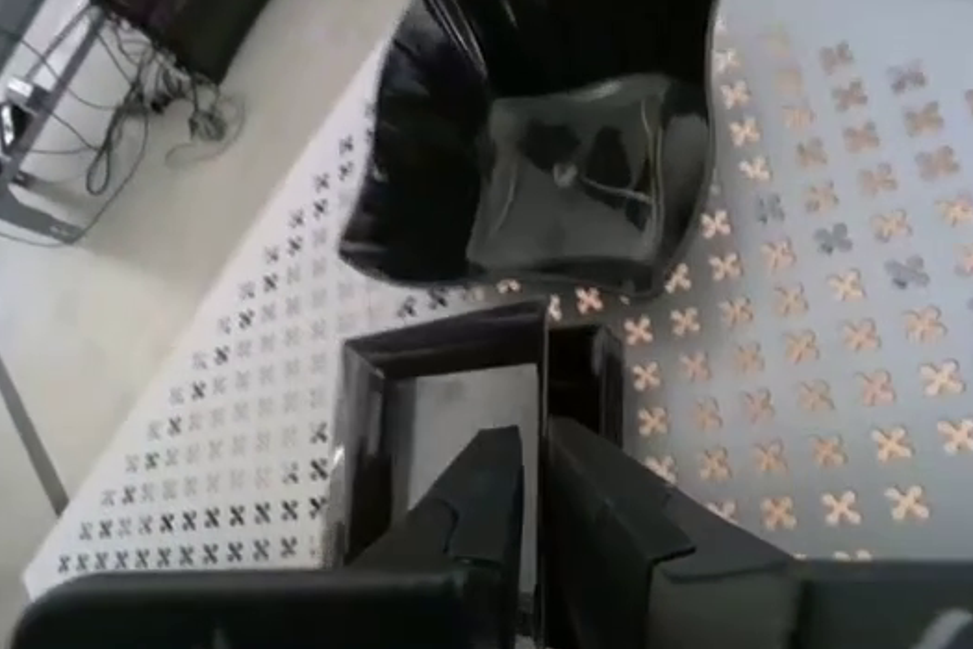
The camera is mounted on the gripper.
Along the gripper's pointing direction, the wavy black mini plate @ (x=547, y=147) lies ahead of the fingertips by 85 mm.
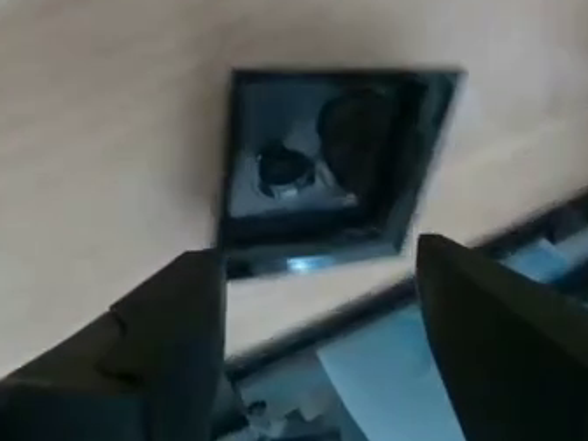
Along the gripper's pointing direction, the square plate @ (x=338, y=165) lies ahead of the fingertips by 47 mm.
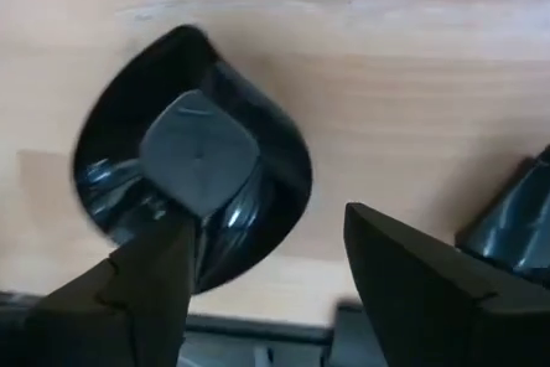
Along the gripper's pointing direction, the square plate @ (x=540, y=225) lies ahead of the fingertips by 38 mm.
